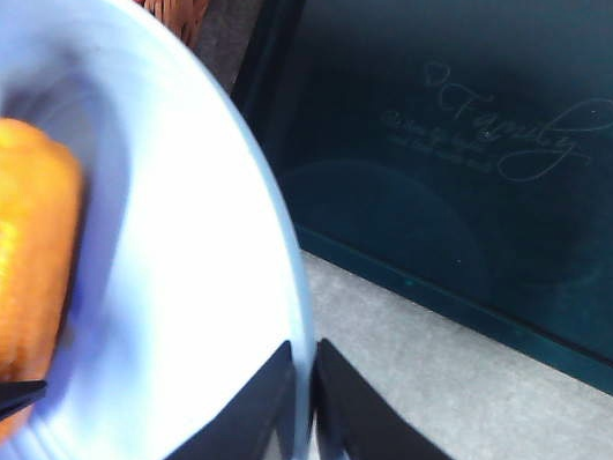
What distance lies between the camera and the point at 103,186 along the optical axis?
18.8 cm

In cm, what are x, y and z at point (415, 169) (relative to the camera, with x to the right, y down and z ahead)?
(5.1, -2.8, 24.3)

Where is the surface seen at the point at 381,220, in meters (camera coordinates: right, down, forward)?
(0.036, -0.005, 0.249)

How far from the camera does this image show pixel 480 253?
22.8 cm

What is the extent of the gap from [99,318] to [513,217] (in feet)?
0.564

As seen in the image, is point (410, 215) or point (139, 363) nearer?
point (139, 363)

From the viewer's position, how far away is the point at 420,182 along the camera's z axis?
0.793 feet

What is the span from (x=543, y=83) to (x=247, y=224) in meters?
0.150

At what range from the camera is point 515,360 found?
0.726 ft

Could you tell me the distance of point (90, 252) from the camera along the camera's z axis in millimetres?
197

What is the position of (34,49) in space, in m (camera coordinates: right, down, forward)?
(-0.091, -0.061, 0.175)

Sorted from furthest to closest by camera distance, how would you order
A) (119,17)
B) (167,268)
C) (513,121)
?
(513,121)
(167,268)
(119,17)

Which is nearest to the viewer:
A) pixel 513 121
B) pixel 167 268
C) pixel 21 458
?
pixel 167 268

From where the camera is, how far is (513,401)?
0.723 ft

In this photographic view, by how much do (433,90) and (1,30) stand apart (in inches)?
6.86

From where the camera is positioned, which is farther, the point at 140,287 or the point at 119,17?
the point at 140,287

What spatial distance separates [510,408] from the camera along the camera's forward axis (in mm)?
220

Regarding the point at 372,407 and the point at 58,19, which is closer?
the point at 372,407

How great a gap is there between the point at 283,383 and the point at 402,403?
16.1 cm

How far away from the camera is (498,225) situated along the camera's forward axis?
225mm

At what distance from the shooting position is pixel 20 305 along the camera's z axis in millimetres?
174

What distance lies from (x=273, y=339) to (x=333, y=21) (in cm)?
18.9

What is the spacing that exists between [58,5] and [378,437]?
150 millimetres
